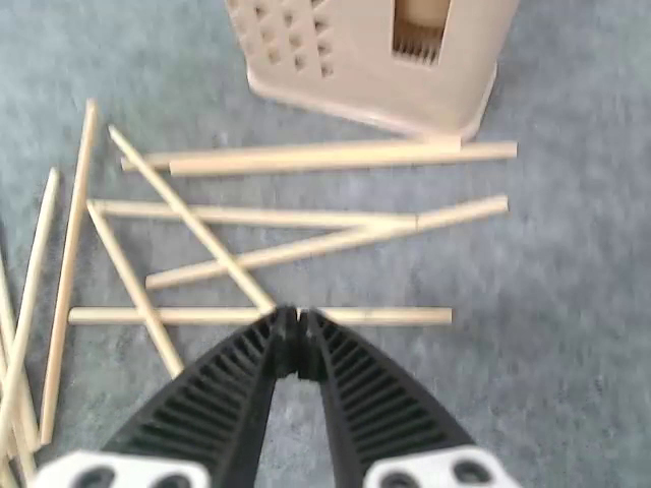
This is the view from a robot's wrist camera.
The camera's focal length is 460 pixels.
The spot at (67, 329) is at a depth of 23.8 centimetres.
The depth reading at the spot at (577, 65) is 27.3 centimetres.
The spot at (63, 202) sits 26.5 centimetres from the camera.
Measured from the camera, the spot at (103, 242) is 25.4 centimetres away.
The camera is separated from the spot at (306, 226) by 24.8 centimetres.
